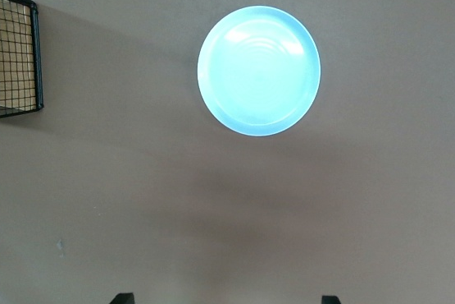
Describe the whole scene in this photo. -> A round, light blue plate sits on a plain greyish-brown surface. Part of a dark-rimmed wire mesh object shows at the upper left, and two dark tips poke in at the bottom edge. Soft shadows fall across the middle of the surface.
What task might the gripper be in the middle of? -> It may be approaching the items on the surface to pick up or move one, though it isn't holding anything in view.
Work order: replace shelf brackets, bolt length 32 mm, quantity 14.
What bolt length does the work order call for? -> The work order calls for a bolt length of 32 mm.
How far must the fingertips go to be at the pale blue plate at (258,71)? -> 40.5 centimetres.
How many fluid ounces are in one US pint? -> 16 US fluid ounces
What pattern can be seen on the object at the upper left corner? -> It has a grid pattern made by crossing dark wires.
